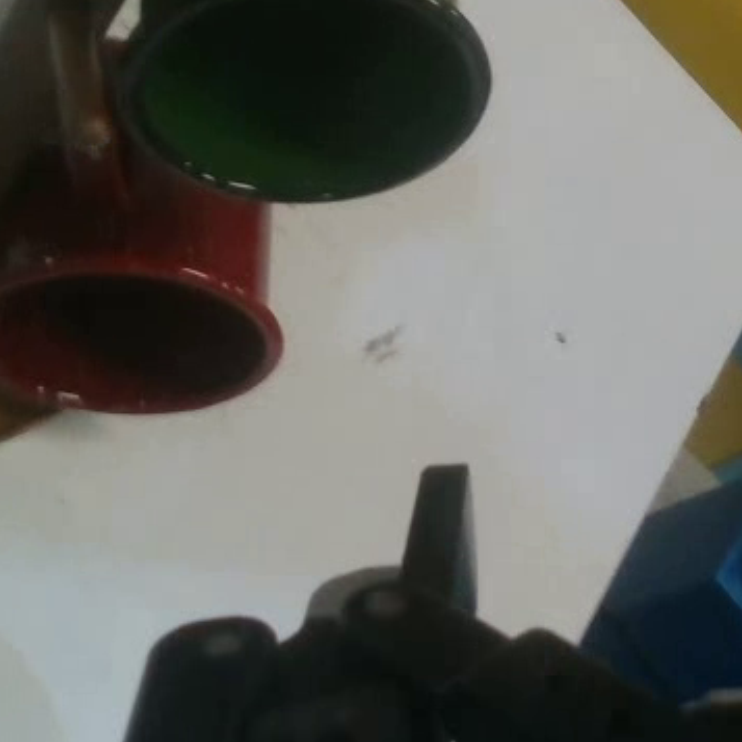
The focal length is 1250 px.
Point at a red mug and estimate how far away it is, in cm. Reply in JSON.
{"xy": [121, 306], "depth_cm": 46.1}
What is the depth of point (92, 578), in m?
0.459
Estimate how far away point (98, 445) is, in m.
0.478
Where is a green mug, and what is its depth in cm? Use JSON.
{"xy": [310, 67], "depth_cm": 34.3}
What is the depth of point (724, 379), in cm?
133.1
